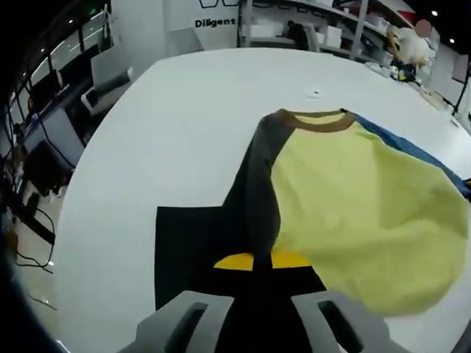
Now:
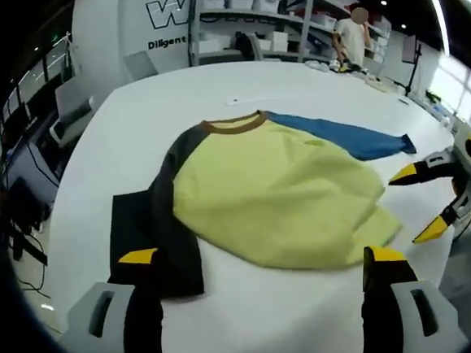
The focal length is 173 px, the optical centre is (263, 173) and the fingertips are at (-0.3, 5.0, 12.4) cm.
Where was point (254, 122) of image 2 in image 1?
[341, 121]
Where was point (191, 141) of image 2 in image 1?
[274, 135]
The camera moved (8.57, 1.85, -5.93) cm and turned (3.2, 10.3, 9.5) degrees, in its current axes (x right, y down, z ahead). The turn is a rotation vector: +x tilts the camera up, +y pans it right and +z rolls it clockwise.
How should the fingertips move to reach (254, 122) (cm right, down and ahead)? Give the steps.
Match in image 1: (341, 121)
Lens distortion: too large to triangulate
Depth by eye ≈ 33.3 cm
Right of the camera ≈ -1.9 cm
Down from the camera ≈ -10.3 cm
Offset = (right, down, depth) − fingertips = (-1.9, -10.3, 33.3) − (-0.3, 5.0, 12.4) = (-1.6, -15.3, 20.9) cm
Between the fingers? no
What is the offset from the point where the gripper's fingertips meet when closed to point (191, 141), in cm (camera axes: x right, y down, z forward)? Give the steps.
Match in image 1: (274, 135)
Lens distortion: too large to triangulate
Depth by eye ≈ 27.3 cm
Right of the camera ≈ -12.3 cm
Down from the camera ≈ -5.6 cm
Offset = (right, down, depth) − fingertips = (-12.3, -5.6, 27.3) − (-0.3, 5.0, 12.4) = (-12.0, -10.6, 14.9) cm
Between the fingers? no
